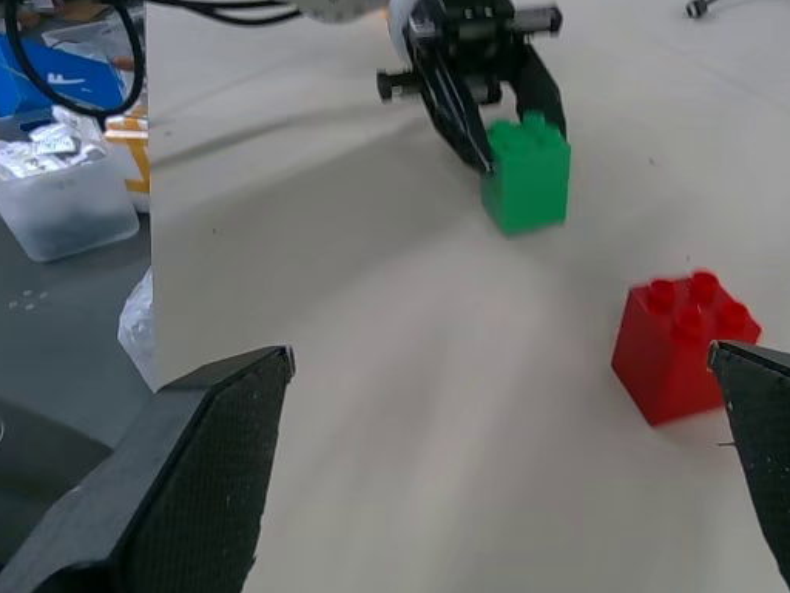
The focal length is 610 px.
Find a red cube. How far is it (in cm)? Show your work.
Position in the image: (675, 315)
Edges: (612, 365), (756, 323)
Size in the image = √((756 − 612)² + (365 − 323)²) = 150 px
Physical size ≈ 5.0 cm
Distance = focal length × physical size ÷ size in the image = 610 × 5.0 ÷ 150 = 20.3 cm
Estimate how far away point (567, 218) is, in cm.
29.3
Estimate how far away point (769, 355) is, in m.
0.090
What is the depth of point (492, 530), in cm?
17.3
